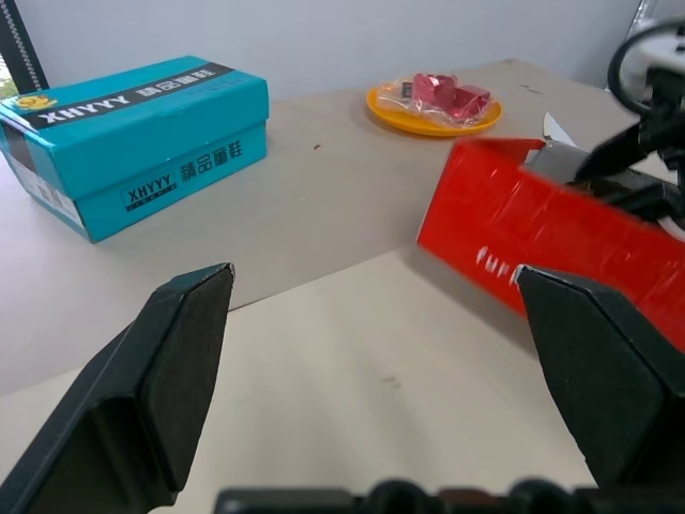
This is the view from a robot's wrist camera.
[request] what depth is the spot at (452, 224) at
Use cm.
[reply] The camera is 29.2 centimetres from the spot at (452, 224).
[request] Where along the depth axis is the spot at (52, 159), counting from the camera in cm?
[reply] Depth: 31.2 centimetres.
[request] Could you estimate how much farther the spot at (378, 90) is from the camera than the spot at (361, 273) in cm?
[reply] Just about 26.3 centimetres.
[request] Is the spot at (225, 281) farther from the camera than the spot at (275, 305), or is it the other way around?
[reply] The spot at (275, 305), I'd say.
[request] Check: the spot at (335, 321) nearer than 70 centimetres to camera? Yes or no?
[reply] Yes.
